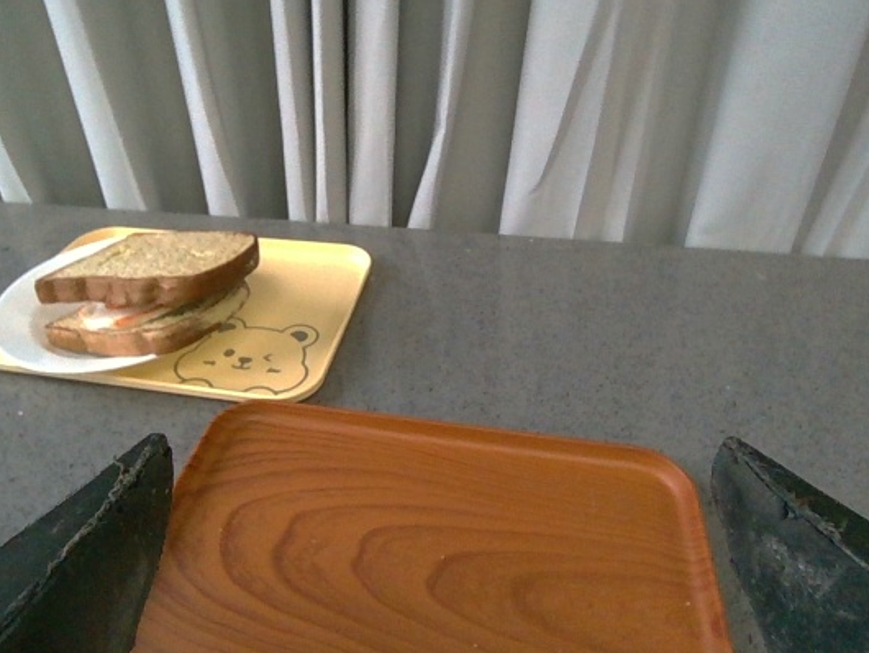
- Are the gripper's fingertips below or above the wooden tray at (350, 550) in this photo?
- above
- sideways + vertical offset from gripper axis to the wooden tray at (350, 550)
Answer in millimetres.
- 30 millimetres to the left, then 229 millimetres down
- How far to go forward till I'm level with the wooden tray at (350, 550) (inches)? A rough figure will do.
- 7 inches
